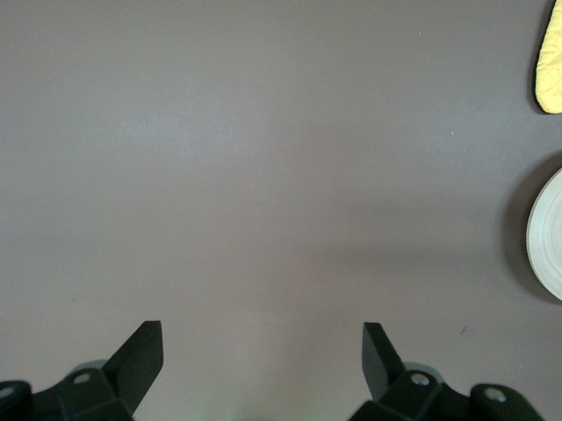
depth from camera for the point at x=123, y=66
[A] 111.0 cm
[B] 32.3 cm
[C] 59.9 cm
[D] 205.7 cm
C
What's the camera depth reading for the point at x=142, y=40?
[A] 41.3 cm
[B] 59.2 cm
B
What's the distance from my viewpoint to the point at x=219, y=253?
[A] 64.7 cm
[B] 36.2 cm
A
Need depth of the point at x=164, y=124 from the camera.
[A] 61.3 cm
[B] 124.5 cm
A
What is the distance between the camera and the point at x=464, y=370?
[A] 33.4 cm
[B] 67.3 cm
B
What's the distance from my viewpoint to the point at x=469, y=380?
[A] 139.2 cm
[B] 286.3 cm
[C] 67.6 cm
C
